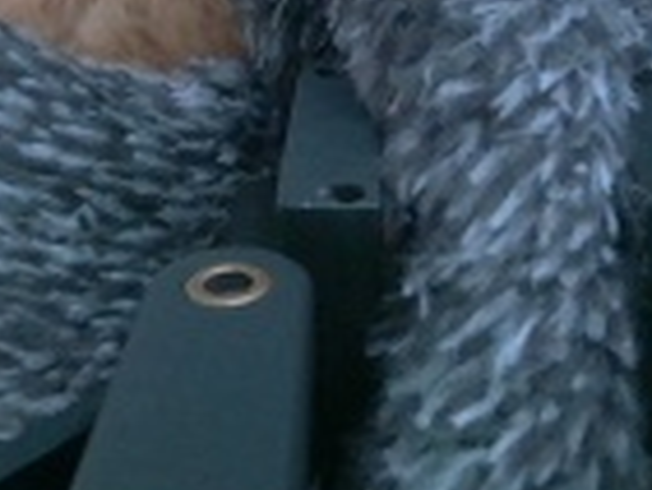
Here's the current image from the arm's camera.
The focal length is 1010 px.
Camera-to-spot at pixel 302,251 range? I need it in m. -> 0.084 m.
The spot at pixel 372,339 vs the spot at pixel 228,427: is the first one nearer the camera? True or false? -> False.
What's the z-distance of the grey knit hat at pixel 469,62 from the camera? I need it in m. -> 0.086 m.
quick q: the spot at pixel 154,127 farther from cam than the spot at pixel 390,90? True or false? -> True.
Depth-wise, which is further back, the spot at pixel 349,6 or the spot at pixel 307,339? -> The spot at pixel 349,6.
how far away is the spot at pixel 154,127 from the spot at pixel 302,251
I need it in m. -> 0.044 m.
